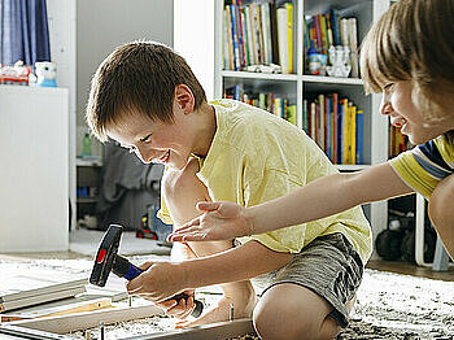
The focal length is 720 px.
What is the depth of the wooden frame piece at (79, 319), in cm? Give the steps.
Opposite edges: (28, 328), (162, 309)
True size ≈ 23.4 cm
Apparent size = √((162 − 28)² + (328 − 309)²) = 135 px
Distance from the camera = focal length × true size ÷ apparent size = 720 × 23.4 ÷ 135 = 124.8 cm
